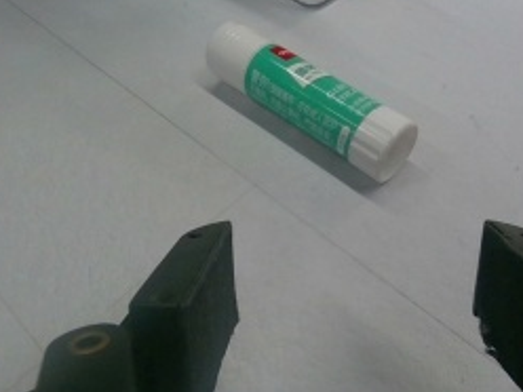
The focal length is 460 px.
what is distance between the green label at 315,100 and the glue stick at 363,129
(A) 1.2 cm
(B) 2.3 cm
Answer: (B)
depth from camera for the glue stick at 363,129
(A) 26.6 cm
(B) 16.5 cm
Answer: (B)
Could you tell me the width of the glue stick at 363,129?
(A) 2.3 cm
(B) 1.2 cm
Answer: (A)
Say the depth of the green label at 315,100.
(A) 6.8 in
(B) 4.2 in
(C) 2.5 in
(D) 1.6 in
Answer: (A)
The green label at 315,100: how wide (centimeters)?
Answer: 2.2 cm
